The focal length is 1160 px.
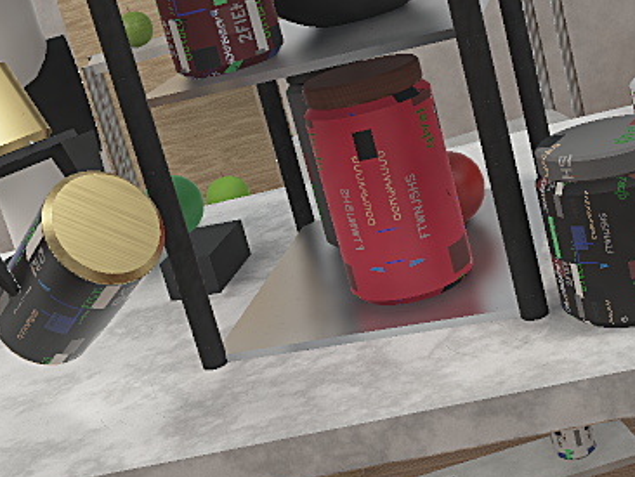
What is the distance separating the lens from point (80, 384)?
788 millimetres

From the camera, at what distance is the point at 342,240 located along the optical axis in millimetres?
759

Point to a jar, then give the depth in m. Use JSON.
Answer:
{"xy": [387, 179], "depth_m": 0.722}

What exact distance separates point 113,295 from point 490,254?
0.300 meters

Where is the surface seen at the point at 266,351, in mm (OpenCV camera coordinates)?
(-33, 72, 745)

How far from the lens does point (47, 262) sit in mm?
589

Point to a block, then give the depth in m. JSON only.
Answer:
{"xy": [214, 255], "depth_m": 0.895}

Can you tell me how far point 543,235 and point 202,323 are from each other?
256mm

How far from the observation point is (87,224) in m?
0.592

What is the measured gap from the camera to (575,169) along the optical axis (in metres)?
0.622

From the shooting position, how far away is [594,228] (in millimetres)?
626

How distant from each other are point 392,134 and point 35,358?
0.827ft

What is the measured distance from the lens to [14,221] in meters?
0.965

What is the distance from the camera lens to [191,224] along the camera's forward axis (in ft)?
3.499

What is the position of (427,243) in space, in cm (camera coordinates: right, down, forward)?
(7.0, 0.3, 73.7)
